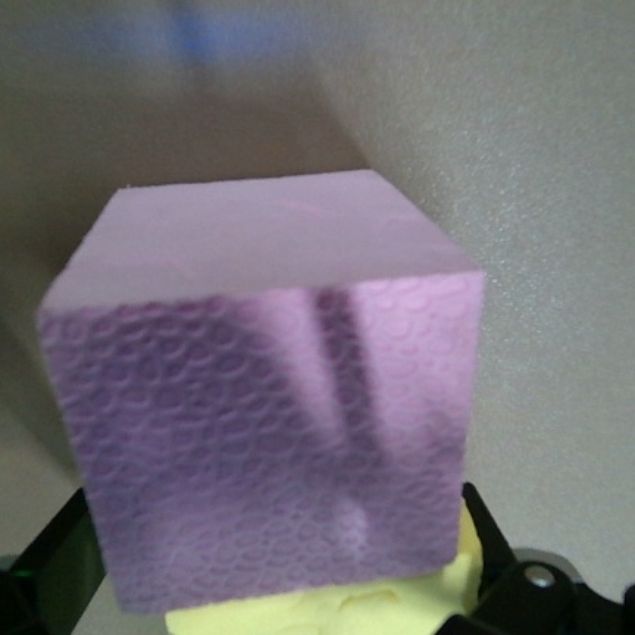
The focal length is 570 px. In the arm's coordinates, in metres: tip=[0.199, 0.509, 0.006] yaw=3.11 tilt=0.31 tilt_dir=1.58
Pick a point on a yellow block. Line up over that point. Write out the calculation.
Yellow block: at (315, 607)
Where the gripper would land: (280, 464)
Gap right in the picture ~ 0.009 m
Gap up in the picture ~ 0.019 m, ignoring height (the point only appears below the landing spot because of the viewpoint)
Picture right, in the arm's axes = (cos(yaw), sin(yaw)) = (cos(3.11), sin(3.11)) = (-1.000, 0.032)
Picture up, in the arm's axes = (-sin(yaw), cos(yaw)) = (-0.032, -1.000)
Move = gap right * picture right + gap up * picture up = 0.009 * (-1.000, 0.032) + 0.019 * (-0.032, -1.000) = (-0.010, -0.019) m
Target = tip + move = (0.199, 0.509) + (-0.010, -0.019) = (0.189, 0.490) m
Length of the move = sqrt((-0.010)**2 + (-0.019)**2) = 0.021 m
Lined up before moving (within 0.02 m)? 0.021 >= 0.02, so no
